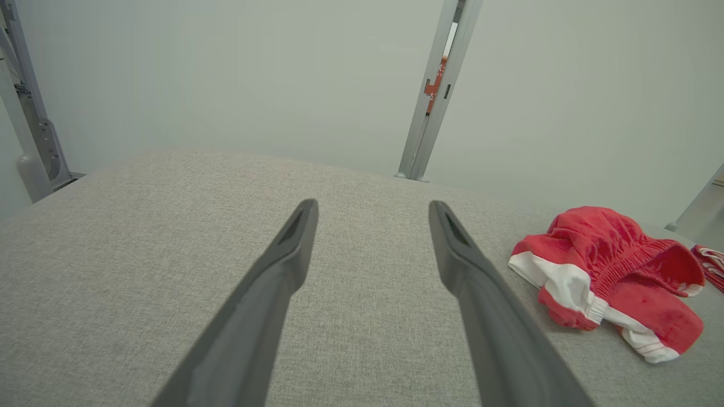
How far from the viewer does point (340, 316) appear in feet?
0.71

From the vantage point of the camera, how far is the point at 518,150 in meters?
0.77

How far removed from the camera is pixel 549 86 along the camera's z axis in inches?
26.94

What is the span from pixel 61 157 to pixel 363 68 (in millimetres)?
911

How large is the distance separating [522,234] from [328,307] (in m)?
0.28

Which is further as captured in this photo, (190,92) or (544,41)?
(190,92)

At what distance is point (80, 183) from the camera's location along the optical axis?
0.32 metres

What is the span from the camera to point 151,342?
0.580 feet

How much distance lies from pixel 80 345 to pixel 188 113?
2.269ft

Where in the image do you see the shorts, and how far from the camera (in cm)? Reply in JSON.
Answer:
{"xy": [606, 265], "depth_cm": 24.5}

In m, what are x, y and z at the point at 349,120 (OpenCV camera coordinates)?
(-0.033, -0.195, 0.729)

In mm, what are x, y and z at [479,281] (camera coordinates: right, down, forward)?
(31, 23, 72)

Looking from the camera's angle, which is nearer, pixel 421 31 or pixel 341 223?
pixel 341 223

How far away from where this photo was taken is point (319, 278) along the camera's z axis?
0.24 metres

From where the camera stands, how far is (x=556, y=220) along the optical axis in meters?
0.29

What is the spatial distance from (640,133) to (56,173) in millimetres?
1681

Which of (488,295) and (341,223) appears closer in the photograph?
(488,295)

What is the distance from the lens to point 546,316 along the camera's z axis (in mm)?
251
